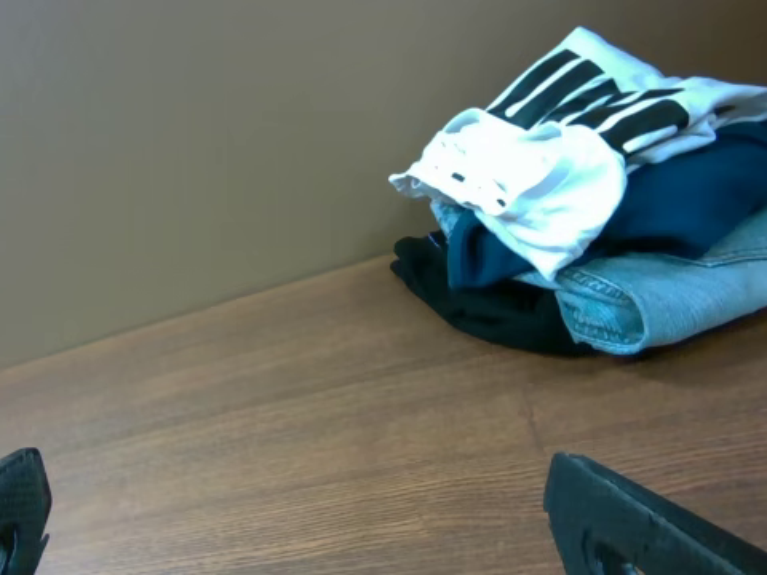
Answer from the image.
Teleop check — nudging the hand 9.2 cm forward, would it still be short of the cloth at pixel (641, 301)? Format: JSON
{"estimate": true}
How far would the fingers have to move in a straight line to touch the black garment at pixel (507, 312)? Measure in cm. A rough figure will do. Format: JSON
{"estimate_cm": 32}
For the next grasp on the cloth at pixel (641, 301), shift left or shift right? Format: JSON
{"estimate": "right"}
remaining gripper advance to the dark fabric at pixel (699, 192)? Measure in cm. A rough figure will do. Format: JSON
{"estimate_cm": 25}
